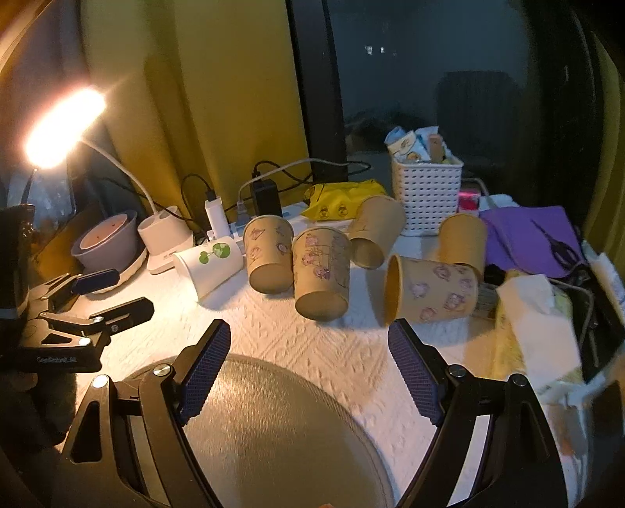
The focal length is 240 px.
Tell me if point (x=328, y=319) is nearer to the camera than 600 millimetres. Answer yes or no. Yes
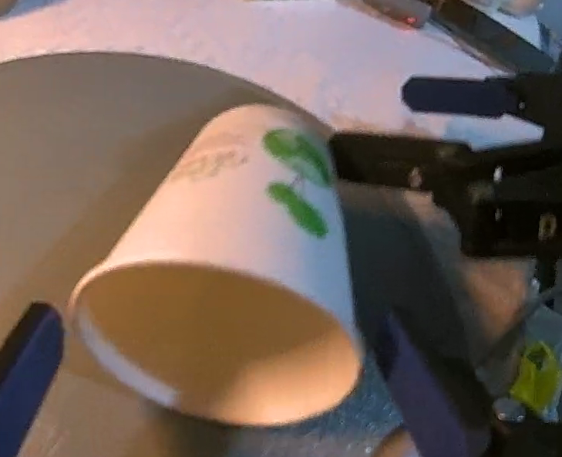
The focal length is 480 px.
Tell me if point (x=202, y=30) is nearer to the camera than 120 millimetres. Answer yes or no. No
